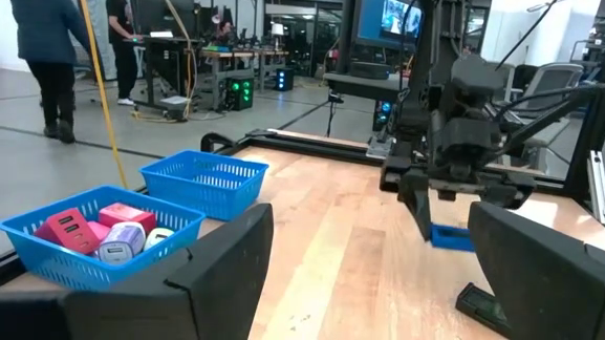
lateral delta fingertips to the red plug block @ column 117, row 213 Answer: 25.1 centimeters to the left
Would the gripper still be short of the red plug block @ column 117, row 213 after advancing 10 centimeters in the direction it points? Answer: yes
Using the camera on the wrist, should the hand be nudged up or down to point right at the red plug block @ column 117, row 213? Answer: down
